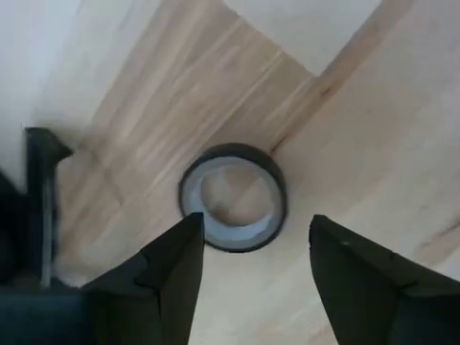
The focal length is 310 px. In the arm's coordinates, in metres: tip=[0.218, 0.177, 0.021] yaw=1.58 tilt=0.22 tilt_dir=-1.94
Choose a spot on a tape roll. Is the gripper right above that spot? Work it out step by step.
Tape roll: pixel (242, 239)
Spot straight below the gripper: (266, 207)
Error right in the picture ≈ -0.009 m
Error up in the picture ≈ -0.013 m
Picture right, in the arm's axes = (cos(yaw), sin(yaw)) = (cos(1.58), sin(1.58)) = (-0.009, 1.000)
Picture up, in the arm's axes = (-sin(yaw), cos(yaw)) = (-1.000, -0.009)
Move = error right × picture right + error up × picture up = -0.009 × (-0.009, 1.000) + (-0.013) × (-1.000, -0.009) = (0.013, -0.009) m
New position = tip + move = (0.218, 0.177) + (0.013, -0.009) = (0.231, 0.168) m
Length of the move = √(0.013² + (-0.009)²) = 0.016 m
Lined up (within 0.02 m)? 0.016 < 0.02, so yes
